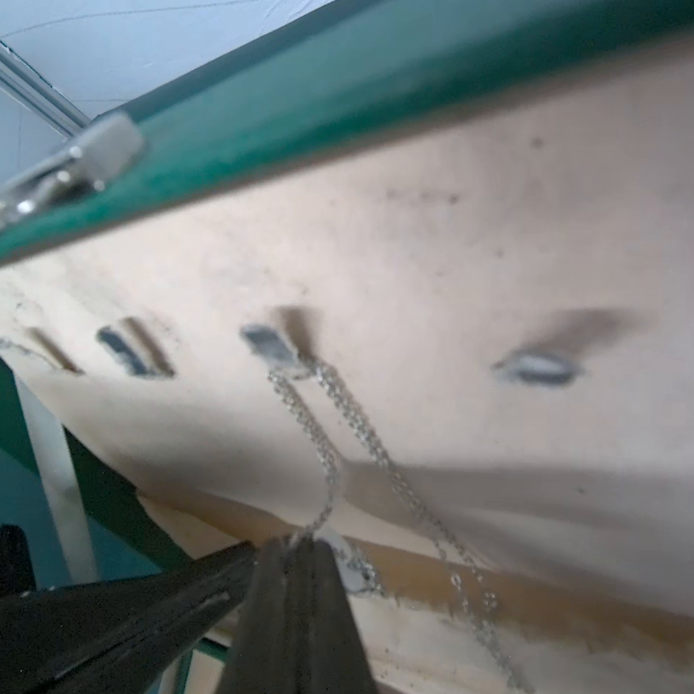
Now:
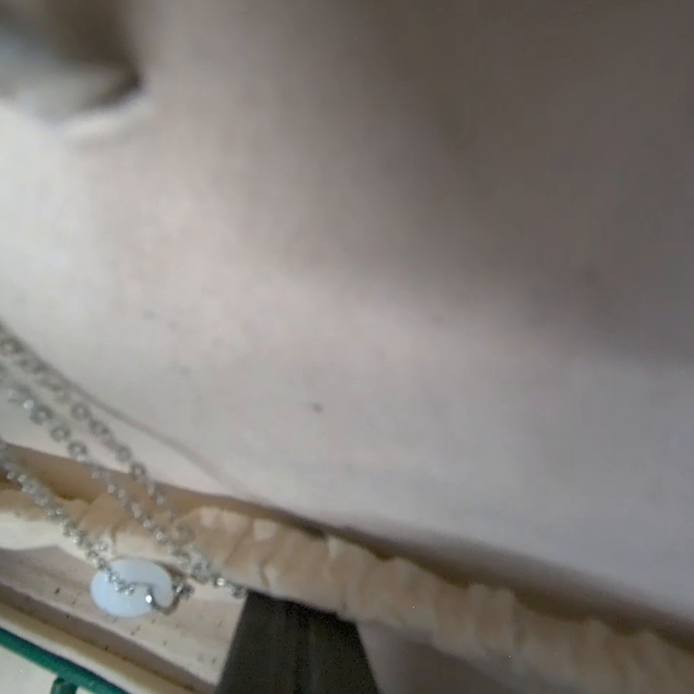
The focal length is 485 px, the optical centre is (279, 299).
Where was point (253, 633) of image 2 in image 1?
on the gripper
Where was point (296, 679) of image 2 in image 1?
on the gripper
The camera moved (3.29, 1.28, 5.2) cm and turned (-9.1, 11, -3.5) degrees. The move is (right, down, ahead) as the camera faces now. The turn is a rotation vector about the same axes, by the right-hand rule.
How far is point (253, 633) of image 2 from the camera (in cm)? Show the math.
Same point in image 1: it moves with the camera, so can't triangulate
Depth by eye ≈ 7.0 cm
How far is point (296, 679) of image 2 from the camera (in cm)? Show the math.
Same point in image 1: it moves with the camera, so can't triangulate
Depth by eye ≈ 6.4 cm
